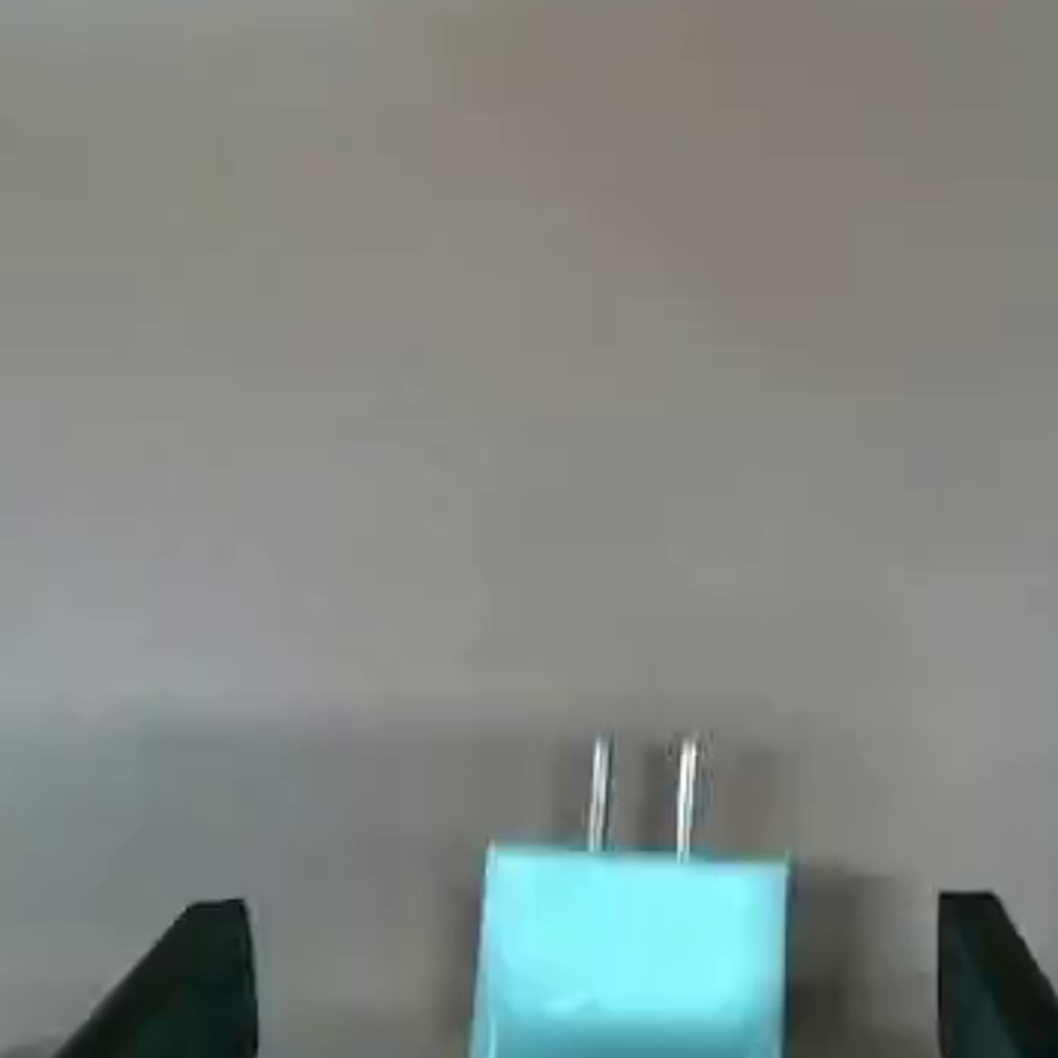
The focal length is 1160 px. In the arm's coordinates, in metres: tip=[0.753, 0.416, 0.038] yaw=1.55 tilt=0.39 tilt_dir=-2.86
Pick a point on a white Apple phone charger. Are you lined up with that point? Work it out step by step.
White Apple phone charger: pixel (630, 1008)
Spot straight below the gripper: (608, 901)
Gap right in the picture ≈ 0.003 m
Gap up in the picture ≈ -0.014 m
Picture right, in the arm's axes = (cos(yaw), sin(yaw)) = (cos(1.55), sin(1.55)) = (0.021, 1.000)
Picture up, in the arm's axes = (-sin(yaw), cos(yaw)) = (-1.000, 0.021)
Move = gap right * picture right + gap up * picture up = 0.003 * (0.021, 1.000) + (-0.014) * (-1.000, 0.021) = (0.014, 0.003) m
New position = tip + move = (0.753, 0.416) + (0.014, 0.003) = (0.767, 0.419) m
Length of the move = sqrt(0.014^2 + 0.003^2) = 0.014 m
Lined up (within 0.02 m)? 0.014 < 0.02, so yes
